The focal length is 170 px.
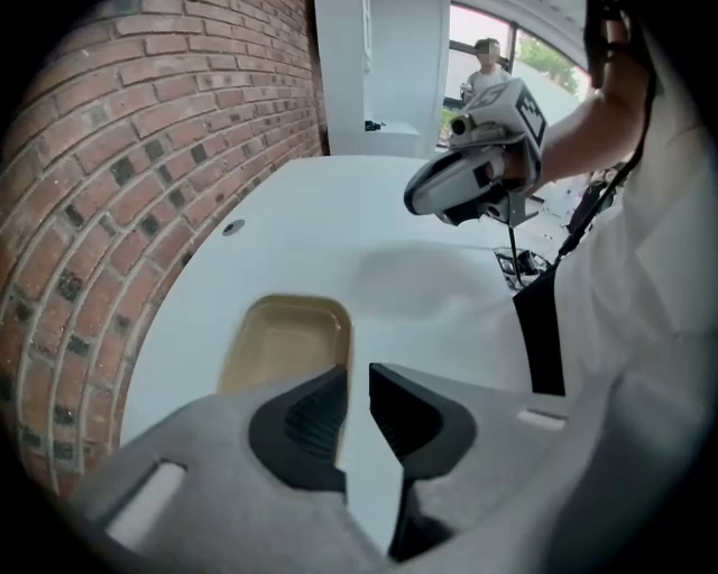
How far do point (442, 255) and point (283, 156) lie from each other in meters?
0.739

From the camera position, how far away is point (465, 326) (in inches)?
7.43

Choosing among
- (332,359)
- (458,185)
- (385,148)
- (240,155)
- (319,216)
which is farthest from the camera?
(385,148)

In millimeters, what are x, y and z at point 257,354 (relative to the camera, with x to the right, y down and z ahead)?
(-111, 76, 161)

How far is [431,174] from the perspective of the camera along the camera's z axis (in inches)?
5.91

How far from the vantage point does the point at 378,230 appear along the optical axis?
290mm

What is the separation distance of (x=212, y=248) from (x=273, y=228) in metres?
0.143

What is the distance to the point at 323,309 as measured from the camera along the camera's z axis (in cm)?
16.6

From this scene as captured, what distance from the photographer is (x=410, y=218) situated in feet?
1.017

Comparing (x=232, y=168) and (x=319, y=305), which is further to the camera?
(x=232, y=168)

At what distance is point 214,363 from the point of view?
0.168 m

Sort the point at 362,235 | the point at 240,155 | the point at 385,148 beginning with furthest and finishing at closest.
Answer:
1. the point at 385,148
2. the point at 240,155
3. the point at 362,235

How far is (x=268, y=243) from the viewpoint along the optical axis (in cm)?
28.2

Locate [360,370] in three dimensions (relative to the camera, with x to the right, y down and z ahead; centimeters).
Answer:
(0.1, 9.0, 16.8)

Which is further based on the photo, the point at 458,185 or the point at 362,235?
the point at 362,235

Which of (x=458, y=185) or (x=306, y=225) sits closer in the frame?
(x=458, y=185)

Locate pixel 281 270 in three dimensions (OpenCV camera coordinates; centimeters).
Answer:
(-12.1, -2.2, 24.6)

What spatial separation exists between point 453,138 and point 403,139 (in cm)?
101.8

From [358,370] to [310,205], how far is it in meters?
0.339

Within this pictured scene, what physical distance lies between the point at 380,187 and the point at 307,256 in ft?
0.875

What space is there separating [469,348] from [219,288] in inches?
14.57

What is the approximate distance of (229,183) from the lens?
1.173 feet

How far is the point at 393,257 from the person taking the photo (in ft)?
0.832
